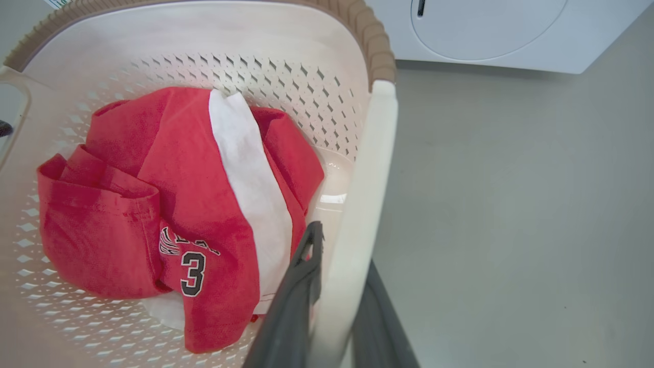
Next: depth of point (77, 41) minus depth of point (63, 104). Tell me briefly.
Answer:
-25 mm, approximately.
